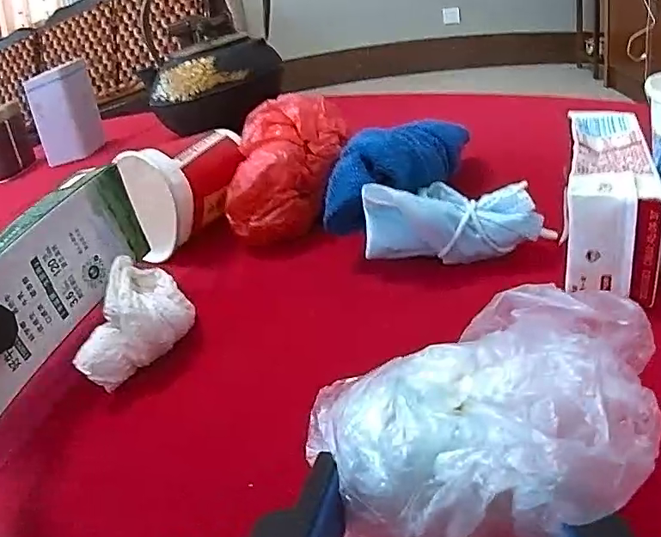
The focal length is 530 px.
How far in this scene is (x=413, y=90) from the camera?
7.597 ft

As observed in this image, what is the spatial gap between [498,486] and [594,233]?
12.0cm

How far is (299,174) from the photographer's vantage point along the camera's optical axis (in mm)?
280

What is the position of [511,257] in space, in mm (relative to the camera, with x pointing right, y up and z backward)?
(82, 6, -231)

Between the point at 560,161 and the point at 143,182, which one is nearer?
the point at 143,182

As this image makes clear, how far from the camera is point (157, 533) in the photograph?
0.147m

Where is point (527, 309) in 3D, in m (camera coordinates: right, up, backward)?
(0.045, -0.009, -0.115)

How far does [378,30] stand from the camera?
2489 millimetres

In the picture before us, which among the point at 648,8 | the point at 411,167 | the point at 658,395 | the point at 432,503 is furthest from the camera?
the point at 648,8

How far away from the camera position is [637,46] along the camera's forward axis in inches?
65.46

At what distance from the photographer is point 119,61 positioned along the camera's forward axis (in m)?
2.397

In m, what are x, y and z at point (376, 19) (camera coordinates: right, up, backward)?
(0.180, 1.263, -2.458)

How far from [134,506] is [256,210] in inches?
6.50

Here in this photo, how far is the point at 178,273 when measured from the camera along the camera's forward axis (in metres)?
0.287

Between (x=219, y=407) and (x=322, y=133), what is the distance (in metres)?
0.173

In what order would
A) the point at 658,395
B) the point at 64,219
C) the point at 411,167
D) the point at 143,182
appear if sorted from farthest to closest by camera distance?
the point at 143,182
the point at 411,167
the point at 64,219
the point at 658,395

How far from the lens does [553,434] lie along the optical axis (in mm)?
88

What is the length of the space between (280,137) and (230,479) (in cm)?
18.9

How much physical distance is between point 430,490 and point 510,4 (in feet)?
9.117

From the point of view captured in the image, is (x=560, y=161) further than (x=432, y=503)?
Yes

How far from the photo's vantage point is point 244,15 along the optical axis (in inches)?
97.22

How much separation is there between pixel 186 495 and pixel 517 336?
0.118m
